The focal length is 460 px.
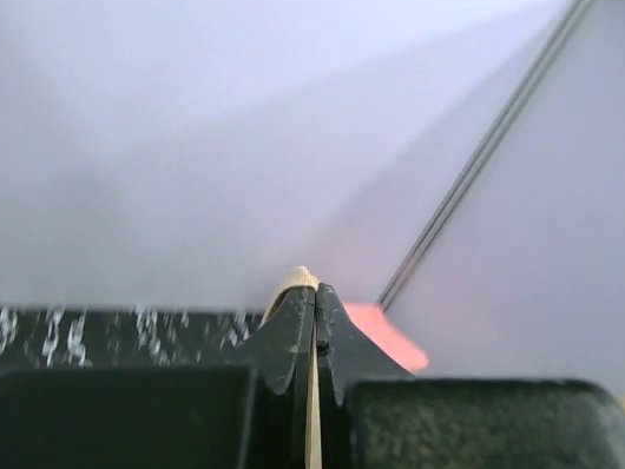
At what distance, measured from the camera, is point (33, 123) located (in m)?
0.65

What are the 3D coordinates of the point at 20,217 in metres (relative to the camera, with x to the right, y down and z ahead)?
(-0.461, -0.027, 0.731)

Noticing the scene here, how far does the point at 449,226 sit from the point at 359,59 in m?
0.51

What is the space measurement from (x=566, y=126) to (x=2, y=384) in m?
1.03

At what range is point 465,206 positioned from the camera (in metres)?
1.09

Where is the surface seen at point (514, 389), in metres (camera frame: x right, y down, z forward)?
(0.015, 0.011, 0.033)

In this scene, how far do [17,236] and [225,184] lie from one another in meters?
0.35

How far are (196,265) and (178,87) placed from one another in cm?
37.7

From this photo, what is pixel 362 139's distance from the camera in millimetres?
905

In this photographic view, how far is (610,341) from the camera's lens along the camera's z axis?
807mm

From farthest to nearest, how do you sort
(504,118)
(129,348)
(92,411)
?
(504,118) > (129,348) > (92,411)

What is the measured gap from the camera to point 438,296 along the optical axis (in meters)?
1.14

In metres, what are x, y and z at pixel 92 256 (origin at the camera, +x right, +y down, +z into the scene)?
(-0.394, 0.039, 0.829)

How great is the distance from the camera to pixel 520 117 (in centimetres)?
97.7

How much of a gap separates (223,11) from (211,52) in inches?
2.41

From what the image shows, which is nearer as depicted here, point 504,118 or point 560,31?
point 560,31

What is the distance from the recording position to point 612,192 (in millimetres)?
817

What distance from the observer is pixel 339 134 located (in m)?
0.88

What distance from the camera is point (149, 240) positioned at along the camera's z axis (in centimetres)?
85.7

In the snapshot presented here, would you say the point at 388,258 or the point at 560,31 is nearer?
the point at 560,31

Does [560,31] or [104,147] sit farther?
[560,31]

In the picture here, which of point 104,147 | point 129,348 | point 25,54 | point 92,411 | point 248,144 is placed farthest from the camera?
point 129,348

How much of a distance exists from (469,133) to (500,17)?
24.9 cm
